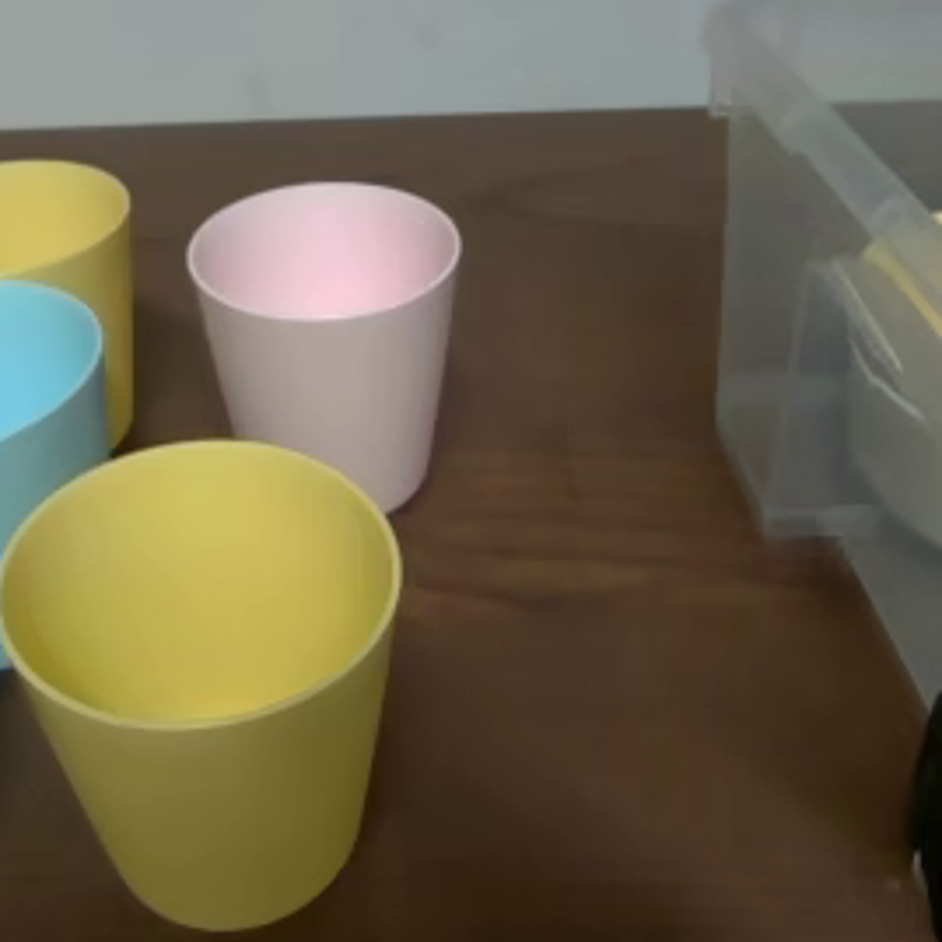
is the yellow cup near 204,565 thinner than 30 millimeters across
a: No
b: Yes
a
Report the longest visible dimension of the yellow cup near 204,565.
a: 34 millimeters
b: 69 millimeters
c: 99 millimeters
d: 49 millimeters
c
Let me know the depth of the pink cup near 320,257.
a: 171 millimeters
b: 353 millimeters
b
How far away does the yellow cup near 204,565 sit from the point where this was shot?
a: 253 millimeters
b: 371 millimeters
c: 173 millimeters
a
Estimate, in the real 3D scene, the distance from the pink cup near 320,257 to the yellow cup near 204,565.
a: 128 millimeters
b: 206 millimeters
a
